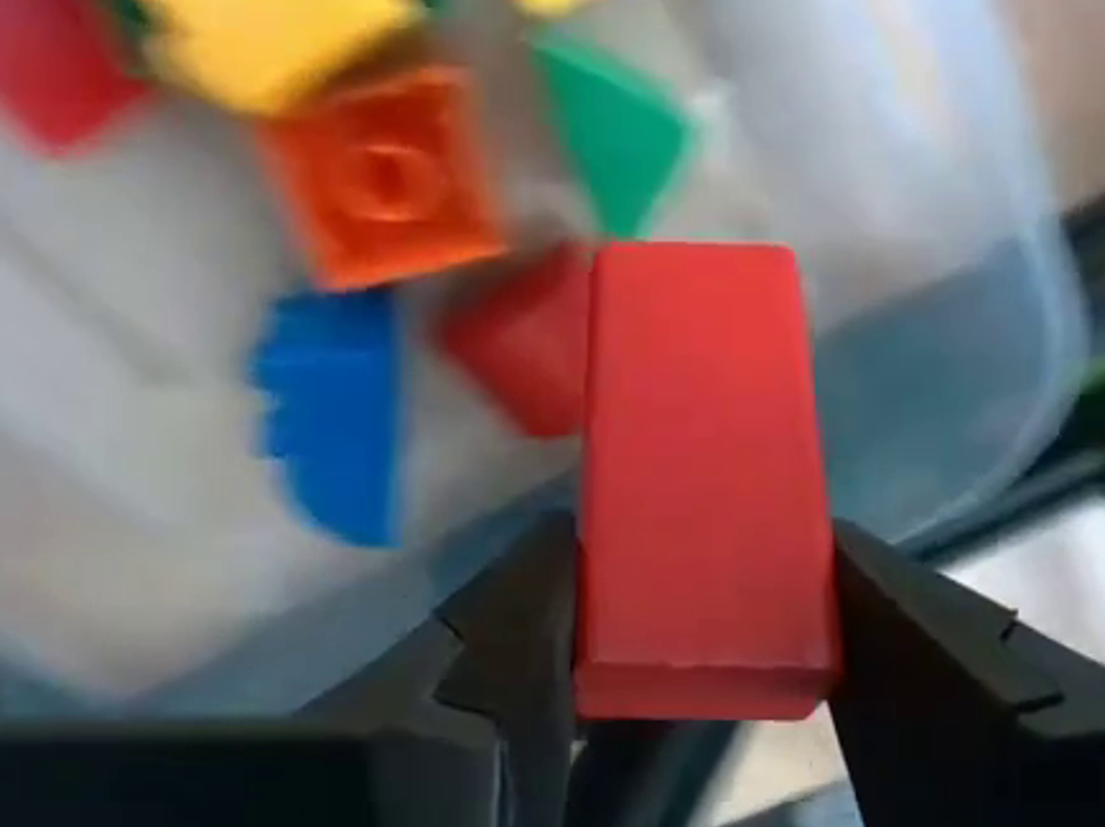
Should a person facing the camera turn right to look at the orange studded cube @ (x=375, y=153)?
Yes
If the arm on the image's left takes whichever of the two is further left, which does it take, the orange studded cube @ (x=375, y=153) or the red block @ (x=709, y=596)?
The orange studded cube
Suppose a person claims the blue long block @ (x=324, y=370) is closer to the lens than the red block @ (x=709, y=596). Is that person wrong or right?
Wrong
In this photo, which edge of the blue long block @ (x=324, y=370) faces toward the red block @ (x=709, y=596): left or right?
Right
Suppose a radar at the camera lens pinged once. Would the echo off the red block @ (x=709, y=596) arrive after the echo off the blue long block @ (x=324, y=370)?
No
Is the blue long block @ (x=324, y=370) more or less of a hazard to an arm working on the left side of the view than to one on the right?
More
